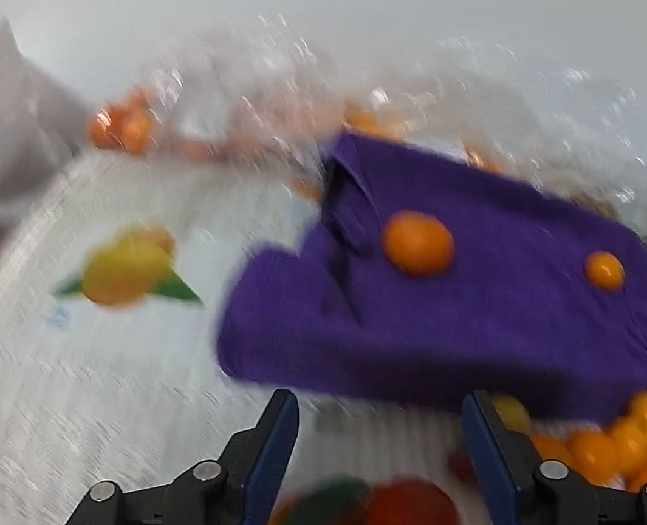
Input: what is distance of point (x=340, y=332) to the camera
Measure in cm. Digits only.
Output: 13.6
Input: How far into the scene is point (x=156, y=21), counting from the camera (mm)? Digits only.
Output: 316
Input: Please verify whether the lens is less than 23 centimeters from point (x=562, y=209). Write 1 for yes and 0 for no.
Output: 0
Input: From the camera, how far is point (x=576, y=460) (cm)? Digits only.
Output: 11.8
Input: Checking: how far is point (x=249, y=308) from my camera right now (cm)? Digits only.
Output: 14.2
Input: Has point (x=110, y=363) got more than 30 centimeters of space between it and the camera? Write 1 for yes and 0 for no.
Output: 0
